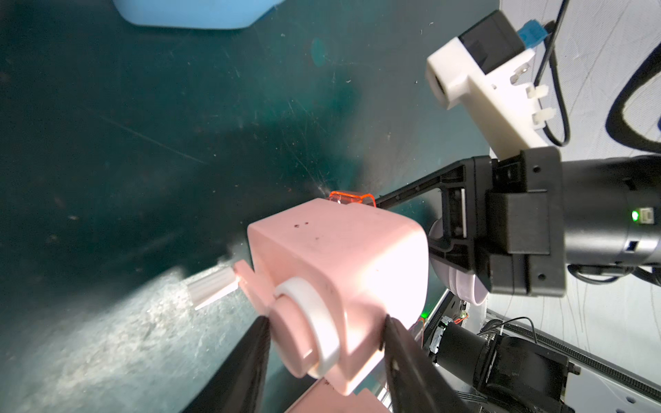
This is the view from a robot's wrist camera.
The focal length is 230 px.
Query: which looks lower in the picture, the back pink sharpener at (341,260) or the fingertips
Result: the fingertips
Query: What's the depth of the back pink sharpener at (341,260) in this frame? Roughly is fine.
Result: about 9 cm
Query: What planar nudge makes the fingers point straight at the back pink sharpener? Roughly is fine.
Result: 1 cm right; 3 cm up
